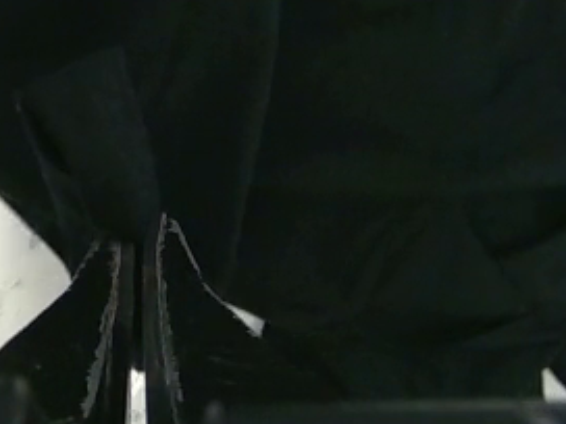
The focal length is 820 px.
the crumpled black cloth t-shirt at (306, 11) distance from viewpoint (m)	0.34
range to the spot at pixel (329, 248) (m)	0.37
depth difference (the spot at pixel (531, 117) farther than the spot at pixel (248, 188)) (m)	0.08
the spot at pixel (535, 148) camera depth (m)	0.39
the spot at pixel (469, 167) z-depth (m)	0.38
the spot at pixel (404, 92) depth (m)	0.36
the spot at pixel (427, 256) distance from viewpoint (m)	0.38
